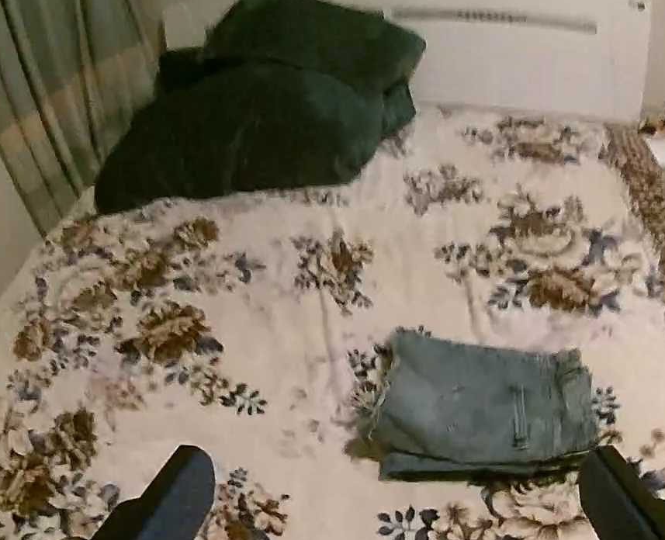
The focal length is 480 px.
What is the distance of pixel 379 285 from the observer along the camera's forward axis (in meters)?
0.889

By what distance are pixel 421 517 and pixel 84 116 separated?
1.600m

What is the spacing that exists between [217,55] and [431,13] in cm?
68.7

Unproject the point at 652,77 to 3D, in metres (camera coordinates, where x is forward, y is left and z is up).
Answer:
(1.279, -1.074, 0.704)

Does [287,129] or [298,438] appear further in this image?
[287,129]

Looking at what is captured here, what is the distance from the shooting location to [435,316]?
0.810 metres

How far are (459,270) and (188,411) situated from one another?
556mm

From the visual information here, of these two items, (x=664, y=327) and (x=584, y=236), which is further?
(x=584, y=236)

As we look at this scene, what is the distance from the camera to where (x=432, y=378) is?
66.0 cm

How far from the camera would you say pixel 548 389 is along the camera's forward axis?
0.597m

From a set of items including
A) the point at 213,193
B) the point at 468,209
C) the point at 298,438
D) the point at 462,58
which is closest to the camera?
the point at 298,438

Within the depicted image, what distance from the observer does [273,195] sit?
1173 millimetres

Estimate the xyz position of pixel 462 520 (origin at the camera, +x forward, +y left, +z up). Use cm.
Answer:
(53.4, -16.1, -32.3)

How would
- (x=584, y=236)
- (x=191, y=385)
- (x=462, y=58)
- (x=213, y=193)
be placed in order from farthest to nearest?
(x=462, y=58) → (x=213, y=193) → (x=584, y=236) → (x=191, y=385)

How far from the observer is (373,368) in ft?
2.436

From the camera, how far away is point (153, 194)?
4.003ft

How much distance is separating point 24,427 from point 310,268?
0.659 m

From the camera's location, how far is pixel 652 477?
1.669 ft

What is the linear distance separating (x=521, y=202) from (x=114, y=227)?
3.345 ft

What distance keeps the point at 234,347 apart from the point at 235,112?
0.651 m

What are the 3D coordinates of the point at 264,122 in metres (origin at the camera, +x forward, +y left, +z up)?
(1.150, 0.177, 0.372)

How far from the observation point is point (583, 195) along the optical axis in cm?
102.5
